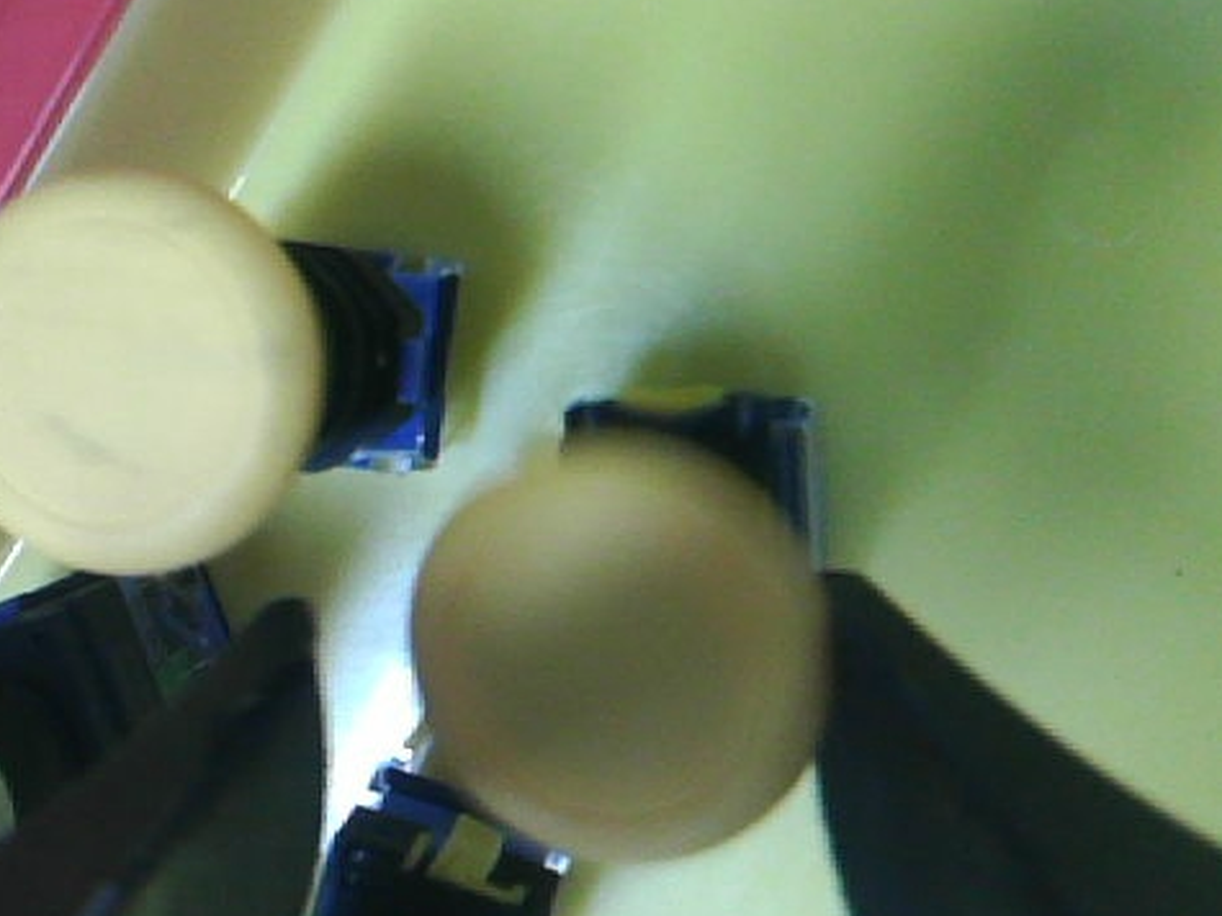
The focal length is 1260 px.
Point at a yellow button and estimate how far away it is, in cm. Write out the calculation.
Position in the image: (616, 647)
Edge pixels: (617, 436), (617, 863)
Apparent size = 863 - 436 = 427 px
Physical size ≈ 3.7 cm
Distance = focal length · physical size / apparent size = 1260 · 3.7 / 427 = 10.9 cm
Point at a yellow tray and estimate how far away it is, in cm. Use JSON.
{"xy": [1025, 88], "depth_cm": 17.8}
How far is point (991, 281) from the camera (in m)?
0.18
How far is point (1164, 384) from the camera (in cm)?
17.6
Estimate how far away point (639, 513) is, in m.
0.11
